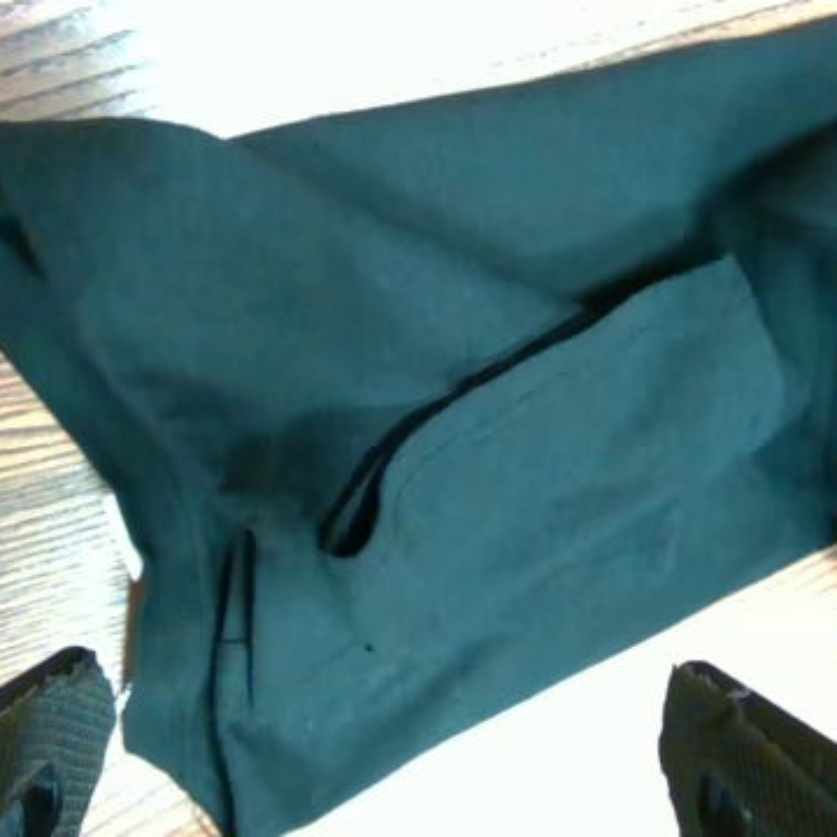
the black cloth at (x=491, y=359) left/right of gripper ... right
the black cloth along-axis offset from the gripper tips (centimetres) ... 14.5
